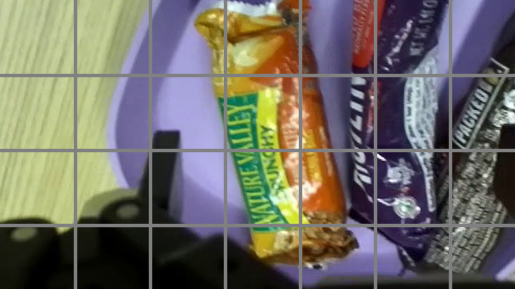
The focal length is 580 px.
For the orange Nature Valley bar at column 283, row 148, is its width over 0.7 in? yes
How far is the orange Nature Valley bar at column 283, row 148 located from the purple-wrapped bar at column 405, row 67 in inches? roughly 2.2 in
